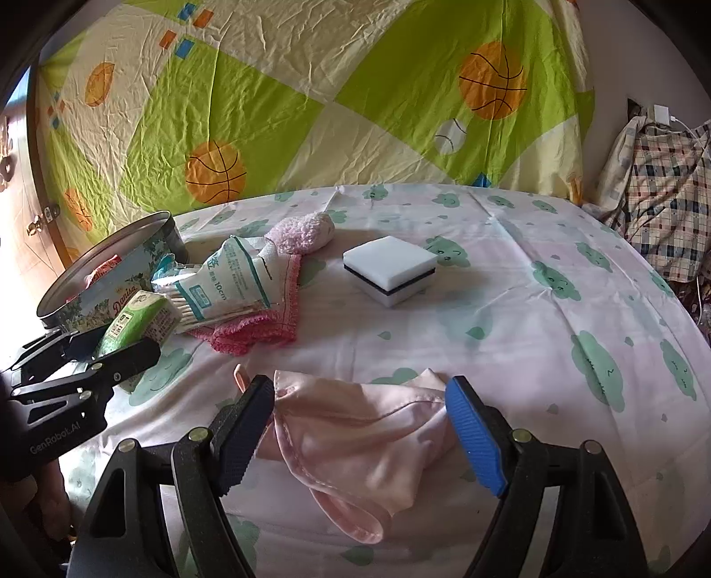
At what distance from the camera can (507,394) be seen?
0.136 metres

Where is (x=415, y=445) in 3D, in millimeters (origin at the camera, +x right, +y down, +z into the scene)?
(24, 60, 105)

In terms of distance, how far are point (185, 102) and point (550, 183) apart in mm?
729

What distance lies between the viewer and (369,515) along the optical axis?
0.090 meters

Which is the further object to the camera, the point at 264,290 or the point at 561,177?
the point at 561,177

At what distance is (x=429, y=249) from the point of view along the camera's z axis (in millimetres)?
272

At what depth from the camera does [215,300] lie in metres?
0.167

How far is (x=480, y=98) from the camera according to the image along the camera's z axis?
33.8cm

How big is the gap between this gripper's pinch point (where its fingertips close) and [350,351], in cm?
4.7

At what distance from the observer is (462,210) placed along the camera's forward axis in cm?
35.4

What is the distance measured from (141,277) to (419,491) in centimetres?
30.7

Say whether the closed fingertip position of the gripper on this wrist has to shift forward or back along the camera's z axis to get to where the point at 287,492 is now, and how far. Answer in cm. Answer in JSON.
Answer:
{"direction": "back", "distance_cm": 2.4}

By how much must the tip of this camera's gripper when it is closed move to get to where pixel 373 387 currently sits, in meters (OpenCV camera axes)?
(0.007, 0.006, 0.010)

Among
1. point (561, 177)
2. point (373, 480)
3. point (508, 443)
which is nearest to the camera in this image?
point (508, 443)

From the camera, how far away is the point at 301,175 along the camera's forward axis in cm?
47.5

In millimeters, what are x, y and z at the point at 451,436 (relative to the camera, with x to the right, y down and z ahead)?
(44, 62, 114)

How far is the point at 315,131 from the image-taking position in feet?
1.341

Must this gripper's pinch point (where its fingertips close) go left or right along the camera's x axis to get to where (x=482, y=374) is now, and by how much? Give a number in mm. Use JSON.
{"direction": "right", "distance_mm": 74}

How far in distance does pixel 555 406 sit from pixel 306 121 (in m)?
0.511

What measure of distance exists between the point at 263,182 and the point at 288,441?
50.8 cm

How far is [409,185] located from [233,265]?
380 mm

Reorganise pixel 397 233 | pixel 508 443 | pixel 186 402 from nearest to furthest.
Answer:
pixel 508 443 < pixel 186 402 < pixel 397 233

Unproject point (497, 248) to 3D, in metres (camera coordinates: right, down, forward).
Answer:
(0.150, -0.062, 0.266)

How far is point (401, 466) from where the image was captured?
10.2cm

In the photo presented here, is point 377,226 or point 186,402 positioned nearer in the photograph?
point 186,402

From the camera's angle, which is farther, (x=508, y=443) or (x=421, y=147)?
(x=421, y=147)

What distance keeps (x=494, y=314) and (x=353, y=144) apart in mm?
401
